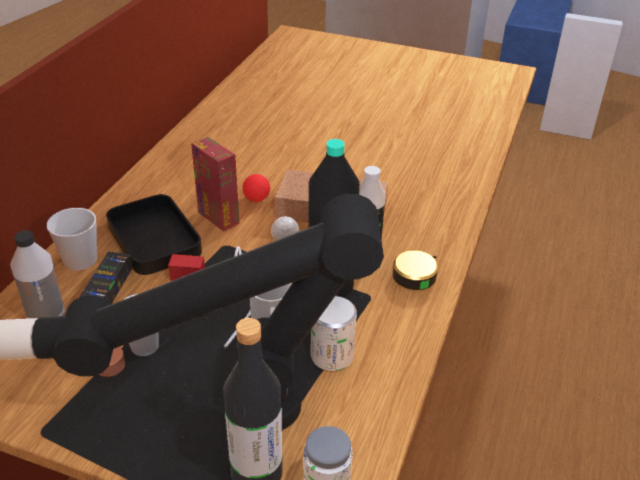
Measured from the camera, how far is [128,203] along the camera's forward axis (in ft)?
5.228

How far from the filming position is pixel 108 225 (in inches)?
61.62

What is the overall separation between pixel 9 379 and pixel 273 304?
45.1cm

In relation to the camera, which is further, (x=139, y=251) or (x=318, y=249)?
(x=139, y=251)

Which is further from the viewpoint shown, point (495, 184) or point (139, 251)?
point (495, 184)

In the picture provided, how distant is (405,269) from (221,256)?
1.200ft

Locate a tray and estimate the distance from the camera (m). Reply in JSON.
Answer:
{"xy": [153, 232], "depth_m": 1.564}

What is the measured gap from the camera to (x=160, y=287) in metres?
1.052

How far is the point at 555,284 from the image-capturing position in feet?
8.287

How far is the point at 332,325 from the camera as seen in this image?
1212mm

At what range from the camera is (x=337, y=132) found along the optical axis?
1.898 meters

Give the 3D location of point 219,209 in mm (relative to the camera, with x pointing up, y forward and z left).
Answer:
(62, 1546, 204)

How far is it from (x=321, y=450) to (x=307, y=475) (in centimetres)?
5.0

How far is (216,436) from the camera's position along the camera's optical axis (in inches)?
46.13

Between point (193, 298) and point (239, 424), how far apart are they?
17.8cm

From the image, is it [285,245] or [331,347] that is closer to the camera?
[285,245]

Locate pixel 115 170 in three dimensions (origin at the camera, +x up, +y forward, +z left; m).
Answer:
(0.164, 1.790, 0.481)

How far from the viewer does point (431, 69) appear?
218.5 cm
